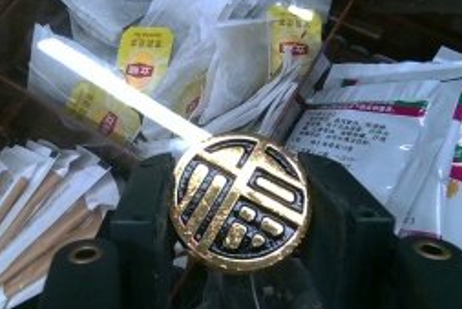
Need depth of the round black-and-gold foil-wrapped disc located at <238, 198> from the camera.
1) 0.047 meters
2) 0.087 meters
2
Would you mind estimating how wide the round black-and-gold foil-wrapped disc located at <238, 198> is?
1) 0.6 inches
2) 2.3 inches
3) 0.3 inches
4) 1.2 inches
4
